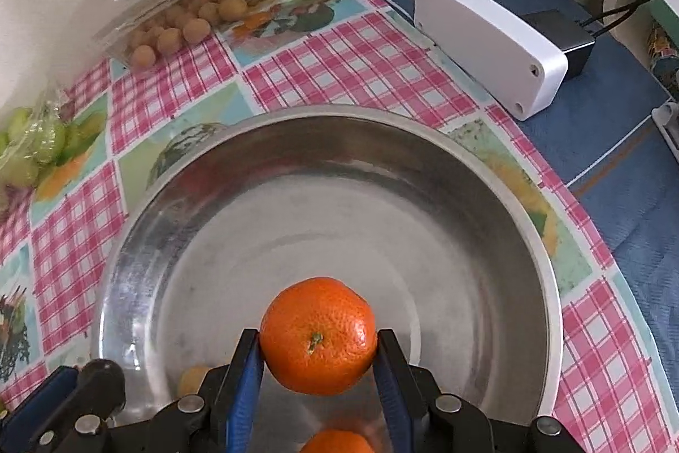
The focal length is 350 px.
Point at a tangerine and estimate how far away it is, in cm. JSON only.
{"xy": [317, 329], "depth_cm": 10.1}
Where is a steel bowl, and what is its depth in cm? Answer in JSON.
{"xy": [371, 199], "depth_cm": 17.9}
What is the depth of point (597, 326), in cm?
13.3
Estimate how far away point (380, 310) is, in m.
0.166
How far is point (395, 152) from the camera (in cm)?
16.6
